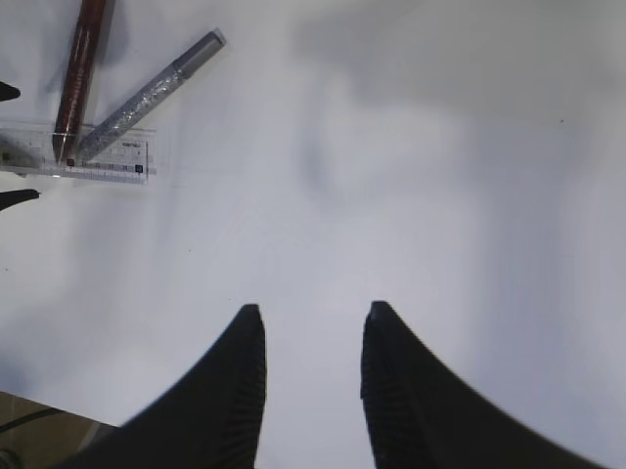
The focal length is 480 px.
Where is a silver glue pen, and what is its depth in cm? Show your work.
Position in the image: (186, 65)
Edges: (77, 158), (221, 36)
Apparent size = sqrt((221 - 77)^2 + (158 - 36)^2) = 189 px
Physical size ≈ 13.1 cm
Distance from the camera = focal length * physical size / apparent size = 480 * 13.1 / 189 = 33.3 cm
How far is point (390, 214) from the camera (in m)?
0.309
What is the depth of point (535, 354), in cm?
30.4
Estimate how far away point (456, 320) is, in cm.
31.0
